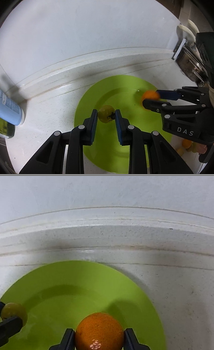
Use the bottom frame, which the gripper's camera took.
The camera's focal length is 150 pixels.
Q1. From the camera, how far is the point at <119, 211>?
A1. 0.194 metres

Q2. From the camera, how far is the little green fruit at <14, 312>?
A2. 0.130 metres

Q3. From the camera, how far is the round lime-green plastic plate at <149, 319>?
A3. 0.143 metres

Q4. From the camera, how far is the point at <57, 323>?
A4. 0.159 metres

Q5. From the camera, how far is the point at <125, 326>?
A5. 0.147 metres

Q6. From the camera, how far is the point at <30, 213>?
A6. 0.199 metres

